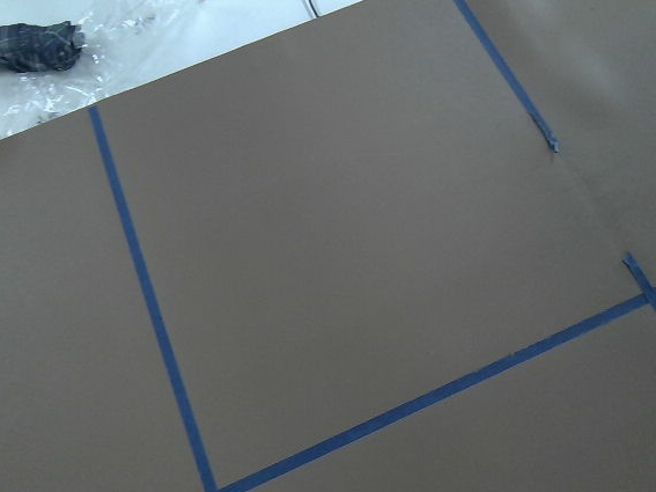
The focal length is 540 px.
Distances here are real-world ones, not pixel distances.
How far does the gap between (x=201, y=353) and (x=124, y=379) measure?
0.069 metres

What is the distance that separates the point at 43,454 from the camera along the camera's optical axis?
44.4 cm

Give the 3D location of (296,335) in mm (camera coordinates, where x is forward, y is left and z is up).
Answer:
(468, 27, -77)

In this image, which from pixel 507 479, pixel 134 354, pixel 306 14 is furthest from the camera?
pixel 306 14

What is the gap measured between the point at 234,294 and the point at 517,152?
0.299 meters

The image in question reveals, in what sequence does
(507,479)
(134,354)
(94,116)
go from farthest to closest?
1. (94,116)
2. (134,354)
3. (507,479)

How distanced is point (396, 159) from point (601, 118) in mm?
204

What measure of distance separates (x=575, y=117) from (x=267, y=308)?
349 mm

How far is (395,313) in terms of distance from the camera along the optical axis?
18.51 inches

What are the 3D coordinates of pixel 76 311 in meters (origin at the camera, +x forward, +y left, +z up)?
(0.483, 0.226, -0.059)

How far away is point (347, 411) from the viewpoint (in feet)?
1.461

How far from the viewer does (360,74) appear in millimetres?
552

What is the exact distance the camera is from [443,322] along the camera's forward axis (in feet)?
1.528

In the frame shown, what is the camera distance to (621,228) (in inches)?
19.18

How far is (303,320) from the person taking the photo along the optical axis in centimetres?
47.2

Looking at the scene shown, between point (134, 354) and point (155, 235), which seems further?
point (155, 235)

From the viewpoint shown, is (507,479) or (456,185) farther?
(456,185)

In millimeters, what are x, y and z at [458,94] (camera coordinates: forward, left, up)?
(540, -131, 152)

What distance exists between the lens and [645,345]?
1.487 ft

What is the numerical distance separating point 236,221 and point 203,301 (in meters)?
0.081

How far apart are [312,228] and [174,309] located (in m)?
0.145

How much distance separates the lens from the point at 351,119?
0.535 metres

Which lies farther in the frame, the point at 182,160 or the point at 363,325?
the point at 182,160
